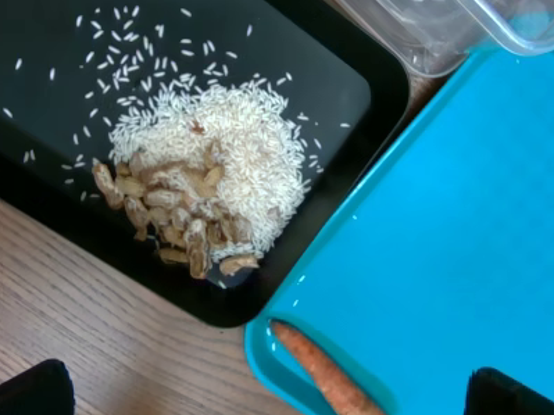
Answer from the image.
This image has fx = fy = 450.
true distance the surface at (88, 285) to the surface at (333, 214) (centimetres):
16.9
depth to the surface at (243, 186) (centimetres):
27.9
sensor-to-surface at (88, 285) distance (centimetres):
29.7
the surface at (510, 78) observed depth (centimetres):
29.3
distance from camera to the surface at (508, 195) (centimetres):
30.7
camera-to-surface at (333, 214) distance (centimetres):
28.5
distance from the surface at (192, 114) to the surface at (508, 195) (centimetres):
21.6
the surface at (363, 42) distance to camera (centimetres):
27.2
